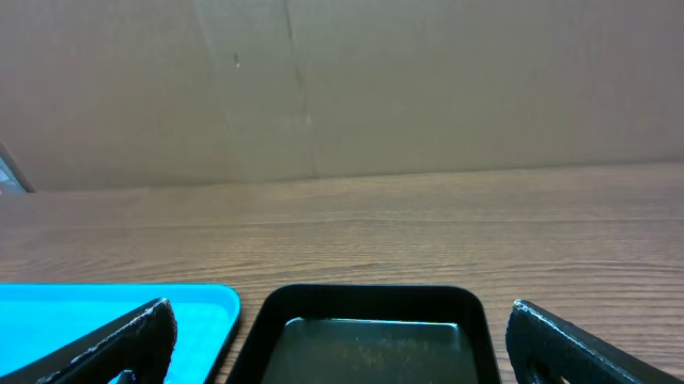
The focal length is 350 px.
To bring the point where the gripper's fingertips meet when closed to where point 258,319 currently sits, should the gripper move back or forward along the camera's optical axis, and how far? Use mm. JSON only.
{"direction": "forward", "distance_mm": 199}

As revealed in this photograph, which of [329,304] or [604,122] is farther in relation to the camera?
[604,122]

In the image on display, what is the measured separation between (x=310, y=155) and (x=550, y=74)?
410 mm

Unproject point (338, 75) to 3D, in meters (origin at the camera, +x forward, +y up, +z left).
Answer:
(0.568, 0.190, 0.001)

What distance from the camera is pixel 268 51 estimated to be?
0.566m

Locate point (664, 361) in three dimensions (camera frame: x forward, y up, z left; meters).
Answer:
(0.260, -0.129, -0.245)

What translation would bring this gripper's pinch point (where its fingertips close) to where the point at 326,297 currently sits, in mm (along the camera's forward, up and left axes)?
(229, -65, 11)

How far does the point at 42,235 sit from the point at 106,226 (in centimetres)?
11.3

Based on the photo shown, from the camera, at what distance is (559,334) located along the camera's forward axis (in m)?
0.073

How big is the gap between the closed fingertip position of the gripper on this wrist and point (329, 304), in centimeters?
24.4

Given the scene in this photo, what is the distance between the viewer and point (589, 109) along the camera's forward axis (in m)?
0.538

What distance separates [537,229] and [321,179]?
368 millimetres

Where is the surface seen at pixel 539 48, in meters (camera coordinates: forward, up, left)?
(0.507, 0.210, -0.295)

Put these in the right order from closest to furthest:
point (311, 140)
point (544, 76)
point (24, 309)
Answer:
point (24, 309) → point (544, 76) → point (311, 140)

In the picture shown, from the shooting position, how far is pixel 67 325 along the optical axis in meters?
0.372

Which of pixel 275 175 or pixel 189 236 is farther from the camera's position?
pixel 275 175

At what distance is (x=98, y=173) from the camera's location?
78.1cm

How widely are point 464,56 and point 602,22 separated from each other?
0.608ft

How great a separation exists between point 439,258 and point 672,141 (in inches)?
18.08

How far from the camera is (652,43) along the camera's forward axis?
0.483m

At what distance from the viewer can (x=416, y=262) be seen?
40.2cm

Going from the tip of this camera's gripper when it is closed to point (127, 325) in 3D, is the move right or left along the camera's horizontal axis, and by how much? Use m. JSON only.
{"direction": "left", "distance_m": 0.046}

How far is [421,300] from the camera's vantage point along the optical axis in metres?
0.306

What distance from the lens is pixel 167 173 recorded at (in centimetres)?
73.1

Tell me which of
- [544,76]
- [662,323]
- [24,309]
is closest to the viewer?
[662,323]

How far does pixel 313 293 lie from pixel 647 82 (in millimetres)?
574
